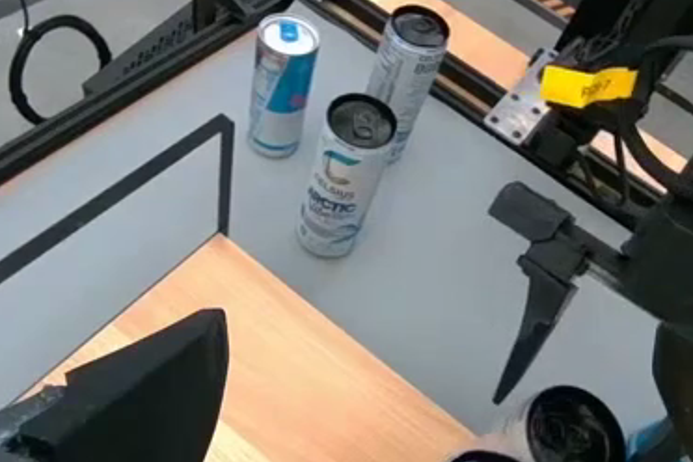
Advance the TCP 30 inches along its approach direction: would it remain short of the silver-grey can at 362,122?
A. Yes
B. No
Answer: B.
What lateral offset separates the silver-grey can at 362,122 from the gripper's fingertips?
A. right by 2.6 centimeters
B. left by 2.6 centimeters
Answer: B.
